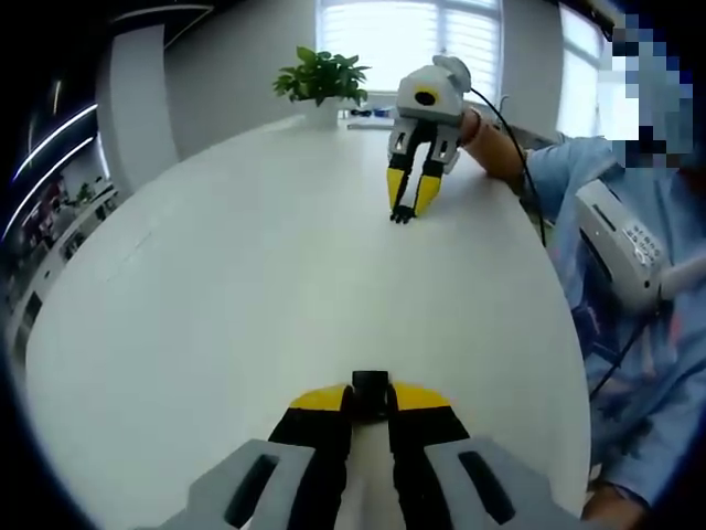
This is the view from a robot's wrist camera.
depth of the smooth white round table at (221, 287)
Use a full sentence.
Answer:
The photo places the smooth white round table at (221, 287) at a depth of 17.6 centimetres.
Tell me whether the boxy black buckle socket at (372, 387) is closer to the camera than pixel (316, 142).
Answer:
yes
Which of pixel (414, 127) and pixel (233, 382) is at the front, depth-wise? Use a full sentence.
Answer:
Looking at pixel (414, 127) and pixel (233, 382), the camera sits closer to pixel (233, 382).
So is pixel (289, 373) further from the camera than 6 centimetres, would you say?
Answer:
yes
